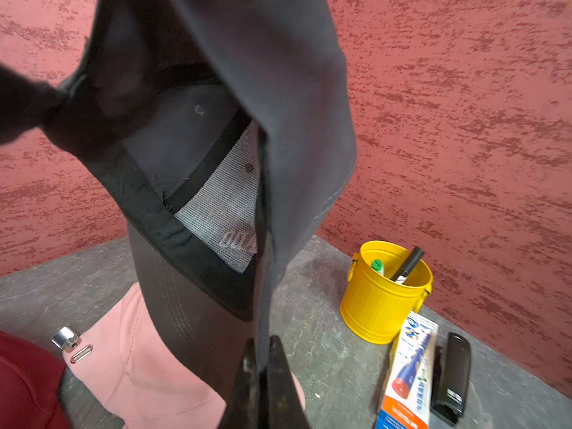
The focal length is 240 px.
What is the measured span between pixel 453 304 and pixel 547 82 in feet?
1.163

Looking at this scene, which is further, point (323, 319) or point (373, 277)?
point (323, 319)

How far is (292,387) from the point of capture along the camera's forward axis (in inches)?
2.72

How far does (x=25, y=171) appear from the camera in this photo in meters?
0.318

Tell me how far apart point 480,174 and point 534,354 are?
28.7 centimetres

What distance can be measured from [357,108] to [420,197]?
0.208m

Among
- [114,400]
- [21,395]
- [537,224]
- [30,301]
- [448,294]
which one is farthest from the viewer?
[448,294]

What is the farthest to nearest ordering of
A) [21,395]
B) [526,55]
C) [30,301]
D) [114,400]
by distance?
[526,55]
[30,301]
[114,400]
[21,395]

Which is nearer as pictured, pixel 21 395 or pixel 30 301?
pixel 21 395

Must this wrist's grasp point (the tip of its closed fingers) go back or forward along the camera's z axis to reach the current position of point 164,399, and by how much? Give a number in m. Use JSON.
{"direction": "forward", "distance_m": 0.138}

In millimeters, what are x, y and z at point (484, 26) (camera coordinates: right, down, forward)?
(280, -252, 372)

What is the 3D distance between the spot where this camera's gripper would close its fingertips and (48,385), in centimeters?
29.7

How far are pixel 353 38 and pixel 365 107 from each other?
12.5cm

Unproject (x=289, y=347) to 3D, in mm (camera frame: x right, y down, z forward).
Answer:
(2, 179, 350)

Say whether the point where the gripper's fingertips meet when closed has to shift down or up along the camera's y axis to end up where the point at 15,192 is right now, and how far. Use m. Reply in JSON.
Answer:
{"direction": "up", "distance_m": 0.081}

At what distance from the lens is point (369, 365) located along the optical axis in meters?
0.353

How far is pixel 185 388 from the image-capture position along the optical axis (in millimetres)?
237

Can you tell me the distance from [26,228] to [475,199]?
0.734m

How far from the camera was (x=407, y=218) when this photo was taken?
1.671 feet

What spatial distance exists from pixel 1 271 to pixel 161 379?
36.3 cm

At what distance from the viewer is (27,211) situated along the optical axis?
0.338m

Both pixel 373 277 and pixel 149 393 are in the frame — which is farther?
pixel 373 277

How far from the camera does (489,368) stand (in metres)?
0.390

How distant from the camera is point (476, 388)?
36.0cm

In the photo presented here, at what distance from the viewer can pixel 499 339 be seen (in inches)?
18.13

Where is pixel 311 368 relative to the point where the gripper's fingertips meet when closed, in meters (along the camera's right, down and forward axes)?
(0.042, 0.145, 0.237)

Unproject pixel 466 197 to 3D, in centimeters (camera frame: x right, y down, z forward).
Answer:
(29.9, -2.7, 43.7)
